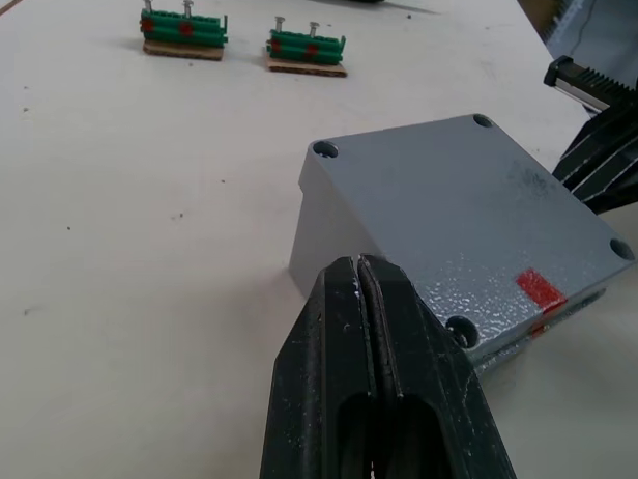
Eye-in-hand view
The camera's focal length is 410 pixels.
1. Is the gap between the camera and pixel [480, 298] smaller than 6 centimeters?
no
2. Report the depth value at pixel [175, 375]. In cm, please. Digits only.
12.6
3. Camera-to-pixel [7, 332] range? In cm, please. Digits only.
12.3
